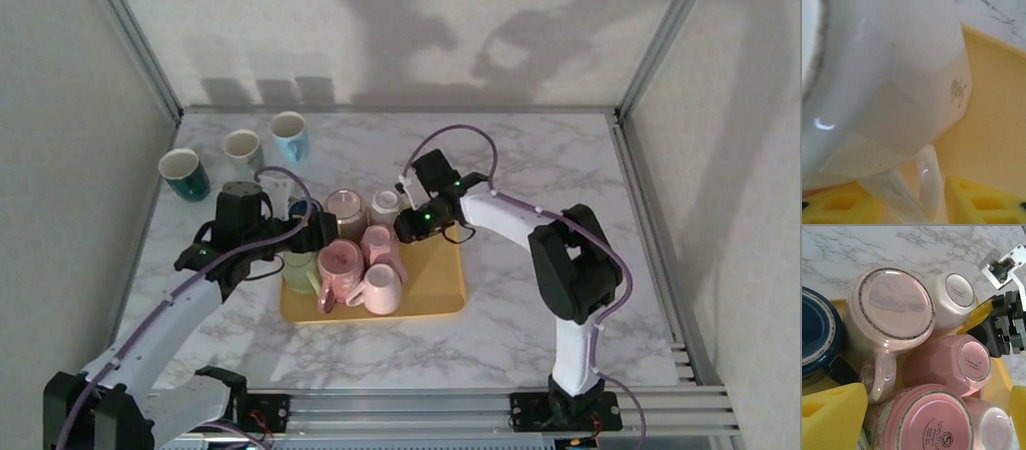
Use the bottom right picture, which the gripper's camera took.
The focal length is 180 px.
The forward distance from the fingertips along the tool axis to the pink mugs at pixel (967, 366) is 0.088 m.
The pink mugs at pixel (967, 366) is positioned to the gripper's right.
